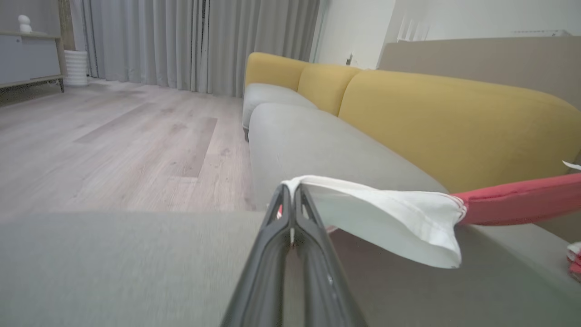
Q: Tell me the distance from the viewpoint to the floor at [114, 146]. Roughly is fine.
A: 123 cm
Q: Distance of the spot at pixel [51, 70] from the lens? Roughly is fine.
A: 183 cm
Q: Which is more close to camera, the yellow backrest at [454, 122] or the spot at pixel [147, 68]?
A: the yellow backrest at [454, 122]
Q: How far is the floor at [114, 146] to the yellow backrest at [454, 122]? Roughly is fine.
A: 163 cm
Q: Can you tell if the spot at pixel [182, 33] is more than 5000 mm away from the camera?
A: no
